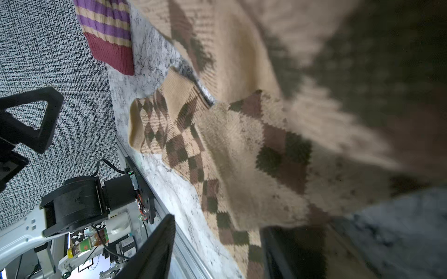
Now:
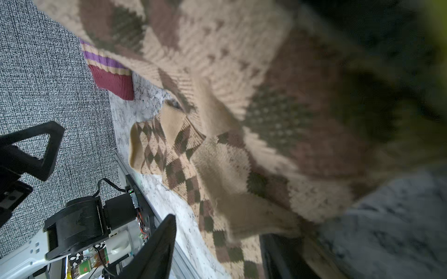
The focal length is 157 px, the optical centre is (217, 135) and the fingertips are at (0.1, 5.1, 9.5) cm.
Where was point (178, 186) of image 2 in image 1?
[180, 164]
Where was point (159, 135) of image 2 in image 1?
[161, 110]
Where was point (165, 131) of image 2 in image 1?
[168, 102]
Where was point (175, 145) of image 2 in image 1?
[178, 119]
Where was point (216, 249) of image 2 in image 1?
[220, 231]
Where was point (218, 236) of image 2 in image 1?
[223, 217]
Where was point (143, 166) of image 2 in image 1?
[143, 145]
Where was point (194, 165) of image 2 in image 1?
[200, 132]
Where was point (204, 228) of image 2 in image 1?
[207, 208]
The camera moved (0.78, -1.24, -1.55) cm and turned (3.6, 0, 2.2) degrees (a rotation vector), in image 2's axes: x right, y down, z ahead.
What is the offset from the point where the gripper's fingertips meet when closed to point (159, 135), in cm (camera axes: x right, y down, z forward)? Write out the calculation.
Match in image 1: (161, 110)
Lens distortion: small, but non-square pixels can throw off triangulation
Estimated depth ≈ 20.2 cm
Right of the camera = (x - centre x) · depth / focal length = (159 - 217) · 20.2 / 157 = -7.5 cm
Down from the camera = (y - centre y) · depth / focal length = (135 - 135) · 20.2 / 157 = 0.0 cm
Offset = (right, down, depth) - fingertips = (-7.5, 0.0, 20.2) - (0.1, 5.1, 9.5) = (-7.6, -5.1, 10.7) cm
If I closed now, would that point be between the fingertips? no
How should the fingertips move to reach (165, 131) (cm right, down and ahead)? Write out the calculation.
Match in image 1: (168, 102)
Lens distortion: small, but non-square pixels can throw off triangulation
Estimated depth ≈ 17.5 cm
Right of the camera = (x - centre x) · depth / focal length = (165 - 217) · 17.5 / 157 = -5.8 cm
Down from the camera = (y - centre y) · depth / focal length = (131 - 135) · 17.5 / 157 = -0.4 cm
Offset = (right, down, depth) - fingertips = (-5.8, -0.4, 17.5) - (0.1, 5.1, 9.5) = (-5.9, -5.5, 8.0) cm
If I closed now, would that point be between the fingertips? no
